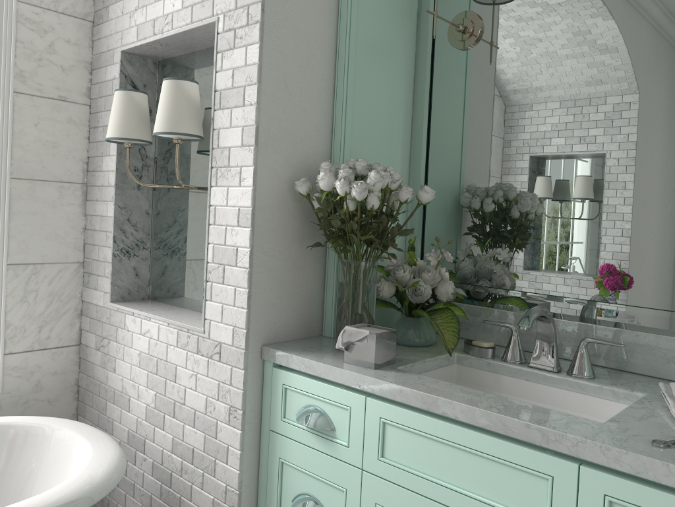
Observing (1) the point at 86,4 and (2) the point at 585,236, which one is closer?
(2) the point at 585,236

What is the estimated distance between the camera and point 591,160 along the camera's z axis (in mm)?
1956

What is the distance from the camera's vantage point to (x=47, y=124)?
2575 millimetres

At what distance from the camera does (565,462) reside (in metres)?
1.28

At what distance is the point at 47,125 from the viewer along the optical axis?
2.58 metres

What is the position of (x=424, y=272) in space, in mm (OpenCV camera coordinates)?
(307, 154, 2070)

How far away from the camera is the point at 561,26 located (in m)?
2.03

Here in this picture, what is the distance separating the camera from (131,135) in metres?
2.31

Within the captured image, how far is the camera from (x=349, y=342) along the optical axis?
178 cm

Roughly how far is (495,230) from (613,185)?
0.44m

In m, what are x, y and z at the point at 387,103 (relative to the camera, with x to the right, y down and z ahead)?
(0.20, -0.50, 2.31)

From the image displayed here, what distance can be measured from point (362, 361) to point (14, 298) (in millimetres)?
1654

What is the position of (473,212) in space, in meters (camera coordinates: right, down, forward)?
(0.52, -0.06, 2.25)

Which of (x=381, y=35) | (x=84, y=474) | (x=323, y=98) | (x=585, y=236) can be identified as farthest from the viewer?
(x=381, y=35)

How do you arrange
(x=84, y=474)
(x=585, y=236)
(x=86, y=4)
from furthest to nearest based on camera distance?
(x=86, y=4) > (x=585, y=236) > (x=84, y=474)

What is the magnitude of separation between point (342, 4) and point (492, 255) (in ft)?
3.54

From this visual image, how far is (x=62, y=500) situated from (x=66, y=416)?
45.9 inches

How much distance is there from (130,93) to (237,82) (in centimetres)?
60

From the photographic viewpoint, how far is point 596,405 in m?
1.70

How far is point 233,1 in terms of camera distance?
6.53 ft

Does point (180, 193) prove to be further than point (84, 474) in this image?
Yes

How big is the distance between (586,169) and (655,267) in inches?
15.0

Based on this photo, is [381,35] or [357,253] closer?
[357,253]
